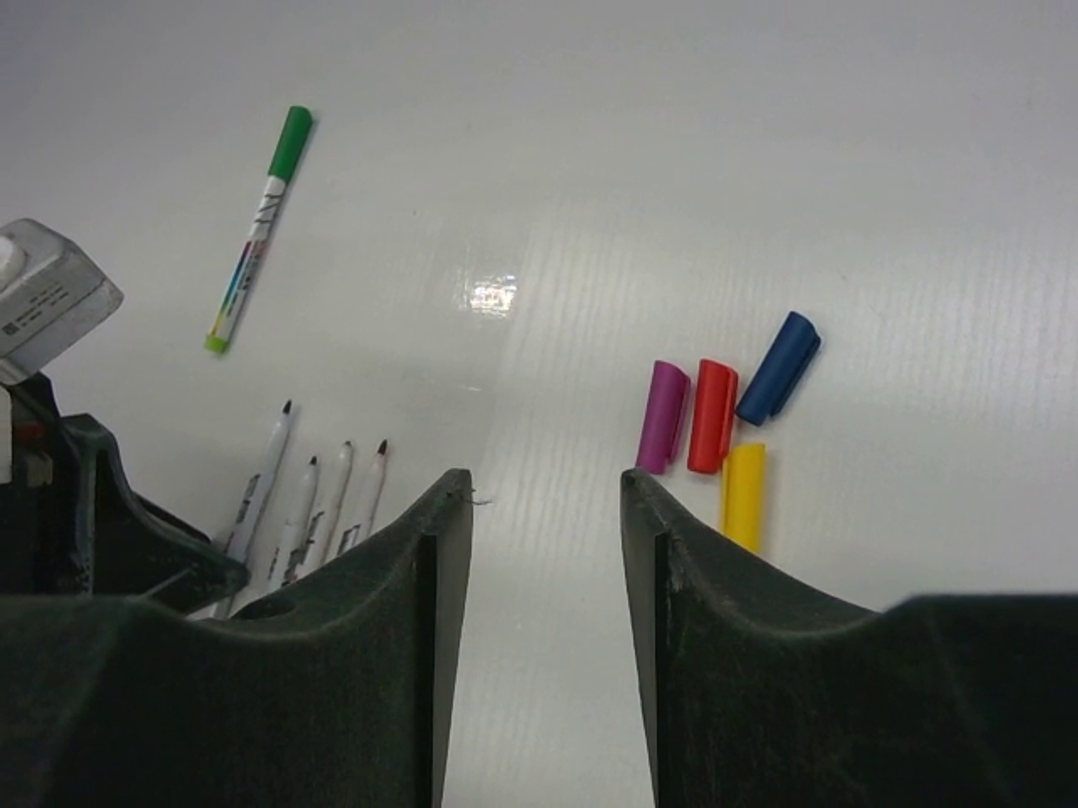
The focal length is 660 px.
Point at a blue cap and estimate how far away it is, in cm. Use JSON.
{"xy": [795, 345], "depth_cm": 23.1}
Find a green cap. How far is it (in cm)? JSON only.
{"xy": [297, 125], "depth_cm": 35.9}
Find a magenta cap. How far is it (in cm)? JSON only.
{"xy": [667, 396], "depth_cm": 24.5}
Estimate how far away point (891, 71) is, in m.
0.248
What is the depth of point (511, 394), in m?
0.280
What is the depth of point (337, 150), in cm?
35.5
